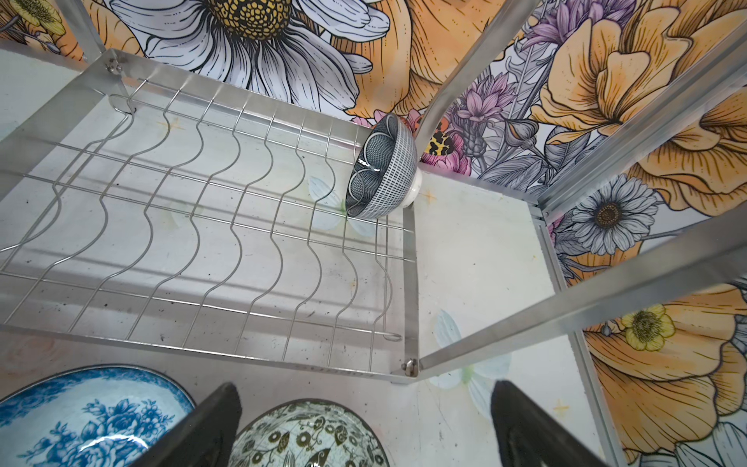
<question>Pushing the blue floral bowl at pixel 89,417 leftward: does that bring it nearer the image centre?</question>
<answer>no</answer>
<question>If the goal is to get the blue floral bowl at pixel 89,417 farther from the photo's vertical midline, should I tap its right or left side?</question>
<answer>right</answer>
